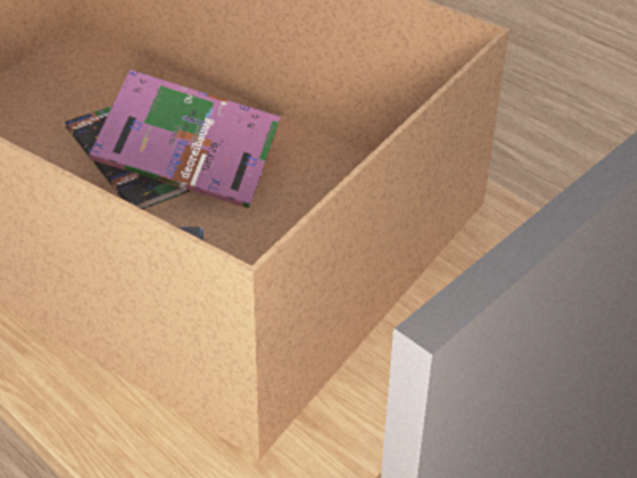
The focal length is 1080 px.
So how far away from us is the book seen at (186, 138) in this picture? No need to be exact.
Looking through the camera, the book seen at (186, 138) is about 116 cm away.

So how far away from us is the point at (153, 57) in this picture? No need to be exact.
Looking through the camera, the point at (153, 57) is about 134 cm away.

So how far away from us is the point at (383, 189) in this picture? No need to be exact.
Looking through the camera, the point at (383, 189) is about 91 cm away.

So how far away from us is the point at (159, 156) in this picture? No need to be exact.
Looking through the camera, the point at (159, 156) is about 114 cm away.

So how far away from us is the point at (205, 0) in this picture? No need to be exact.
Looking through the camera, the point at (205, 0) is about 122 cm away.

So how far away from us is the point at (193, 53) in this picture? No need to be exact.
Looking through the camera, the point at (193, 53) is about 129 cm away.

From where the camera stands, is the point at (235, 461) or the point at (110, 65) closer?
Of the two, the point at (235, 461) and the point at (110, 65), the one nearest the camera is the point at (235, 461).

